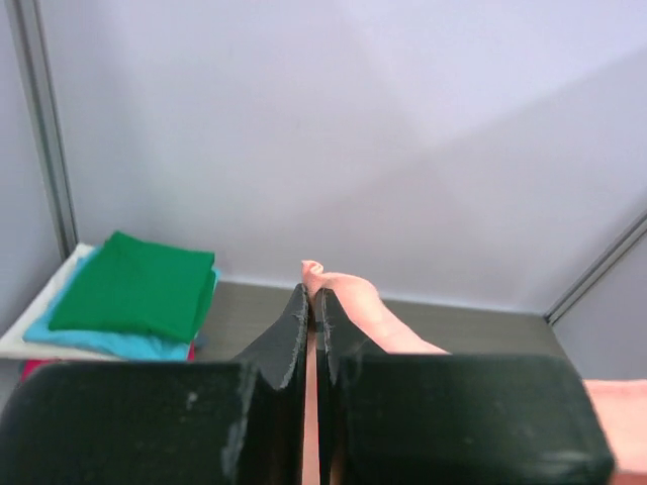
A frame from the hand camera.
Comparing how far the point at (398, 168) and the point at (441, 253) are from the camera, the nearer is the point at (398, 168).
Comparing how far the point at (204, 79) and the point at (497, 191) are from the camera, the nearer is the point at (204, 79).
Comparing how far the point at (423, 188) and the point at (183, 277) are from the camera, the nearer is the point at (183, 277).
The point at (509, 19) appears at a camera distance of 59.8 centimetres.
